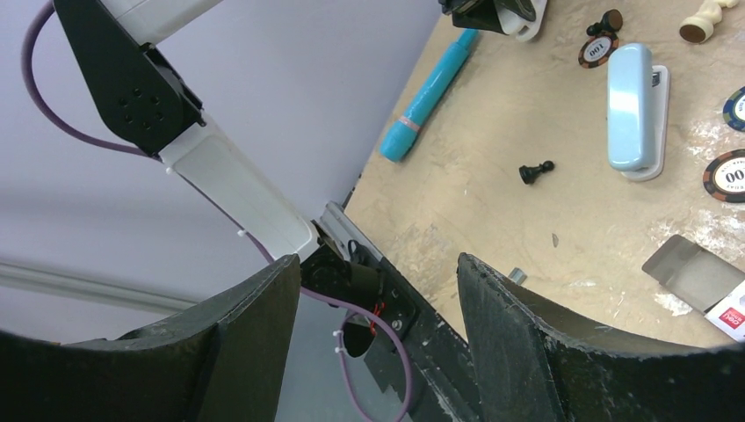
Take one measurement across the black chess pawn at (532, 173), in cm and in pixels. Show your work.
Actual size ~ 3.3 cm
Edges: (520, 176), (552, 170)
Size in pixels = sqrt((552 - 520)**2 + (176 - 170)**2) = 33 px
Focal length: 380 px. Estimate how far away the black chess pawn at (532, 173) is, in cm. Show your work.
Depth = focal length * actual size / size in pixels = 380 * 3.3 / 33 = 38.0 cm
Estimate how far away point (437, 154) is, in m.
0.564
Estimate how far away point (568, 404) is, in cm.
6.6
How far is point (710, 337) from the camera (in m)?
0.251
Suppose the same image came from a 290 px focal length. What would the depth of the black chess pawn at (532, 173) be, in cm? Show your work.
Depth = focal length * actual size / size in pixels = 290 * 3.3 / 33 = 29.0 cm
